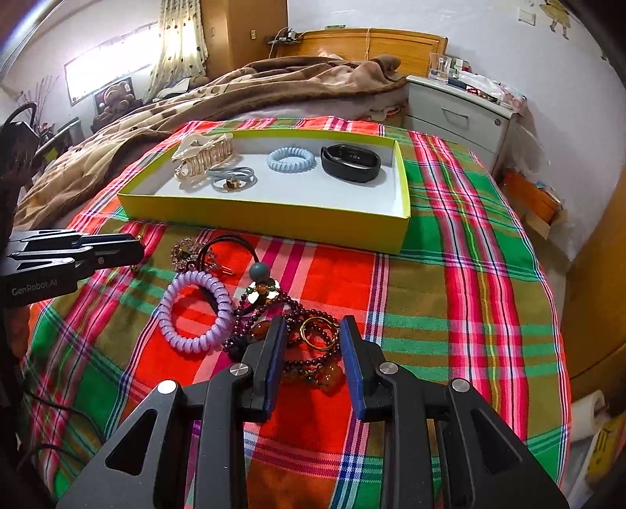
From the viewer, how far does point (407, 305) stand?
140 mm

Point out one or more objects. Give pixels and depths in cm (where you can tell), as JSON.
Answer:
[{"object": "purple coil tie", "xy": [196, 317]}, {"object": "dark red bead string", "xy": [297, 317]}, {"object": "gold ring", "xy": [319, 333]}, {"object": "grey bead", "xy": [259, 270], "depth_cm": 14.4}]

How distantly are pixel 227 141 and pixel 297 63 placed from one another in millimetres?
1304

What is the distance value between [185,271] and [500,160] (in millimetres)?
997

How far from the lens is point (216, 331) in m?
0.123

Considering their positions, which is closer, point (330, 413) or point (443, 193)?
point (330, 413)

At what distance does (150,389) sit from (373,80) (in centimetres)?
98.2

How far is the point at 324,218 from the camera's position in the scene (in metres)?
0.156

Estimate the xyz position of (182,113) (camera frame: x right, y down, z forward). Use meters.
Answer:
(-0.340, -0.395, 0.482)

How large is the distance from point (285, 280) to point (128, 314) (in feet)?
0.393

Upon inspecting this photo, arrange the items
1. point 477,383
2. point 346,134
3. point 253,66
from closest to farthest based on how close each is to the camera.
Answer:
point 477,383
point 346,134
point 253,66

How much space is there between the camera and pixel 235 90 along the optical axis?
1.735ft

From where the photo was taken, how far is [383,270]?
0.515 ft

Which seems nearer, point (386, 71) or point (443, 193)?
point (443, 193)

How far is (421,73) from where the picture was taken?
2.691ft

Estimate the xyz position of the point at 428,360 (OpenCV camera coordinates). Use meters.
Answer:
(0.066, 0.055, 0.117)

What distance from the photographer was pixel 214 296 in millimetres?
135

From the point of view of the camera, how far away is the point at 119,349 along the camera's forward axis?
11.6 cm
